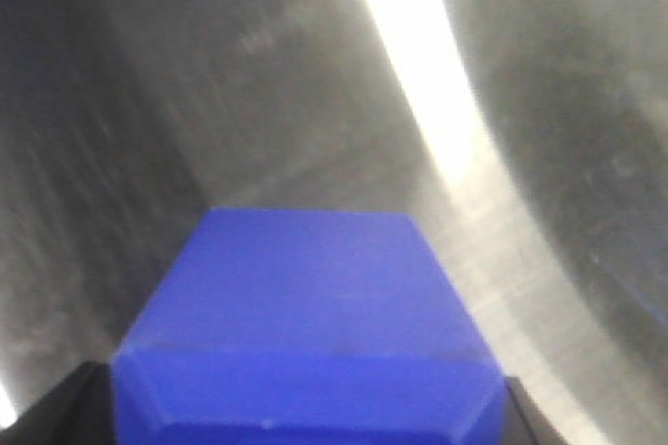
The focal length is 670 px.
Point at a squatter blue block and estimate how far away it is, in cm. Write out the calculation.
Position in the image: (309, 383)
Endpoints: (117, 419), (499, 419)
Span in the image = 499 - 117 = 382 px
Real span ≈ 4.5 cm
Distance from the camera = focal length · real span / span in the image = 670 · 4.5 / 382 = 7.9 cm
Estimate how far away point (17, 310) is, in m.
0.230
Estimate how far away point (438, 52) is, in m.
0.226
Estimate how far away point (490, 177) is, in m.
0.233
